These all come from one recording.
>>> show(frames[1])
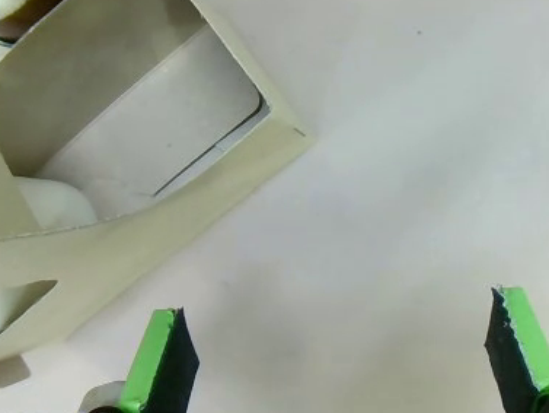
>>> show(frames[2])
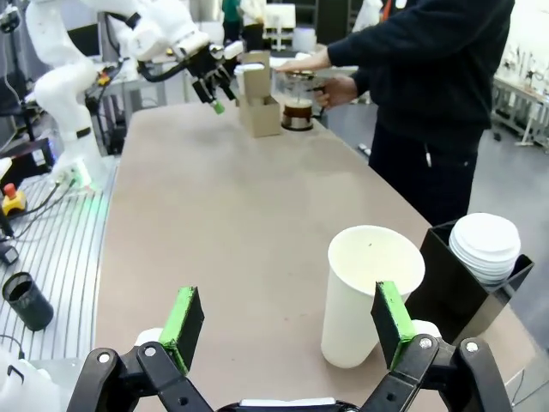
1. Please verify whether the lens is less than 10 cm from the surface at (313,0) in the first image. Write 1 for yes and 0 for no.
0
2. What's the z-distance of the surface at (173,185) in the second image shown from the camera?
65.6 cm
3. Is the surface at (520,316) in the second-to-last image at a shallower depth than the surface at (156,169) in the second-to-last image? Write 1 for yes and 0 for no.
1
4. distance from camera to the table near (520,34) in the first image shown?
21.9 cm
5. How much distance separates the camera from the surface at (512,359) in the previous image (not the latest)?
11.0 cm
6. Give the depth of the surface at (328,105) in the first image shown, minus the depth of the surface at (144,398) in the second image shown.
-5.8 cm
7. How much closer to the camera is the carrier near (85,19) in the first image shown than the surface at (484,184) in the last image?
228.9 cm
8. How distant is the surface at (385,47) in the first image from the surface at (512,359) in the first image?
16.7 cm
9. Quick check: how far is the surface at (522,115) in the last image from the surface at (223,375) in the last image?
569.1 cm
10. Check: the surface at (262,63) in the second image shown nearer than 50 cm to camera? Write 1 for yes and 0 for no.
0
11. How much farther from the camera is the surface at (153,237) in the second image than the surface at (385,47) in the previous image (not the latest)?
29.0 cm
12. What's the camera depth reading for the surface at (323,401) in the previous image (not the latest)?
24.1 cm
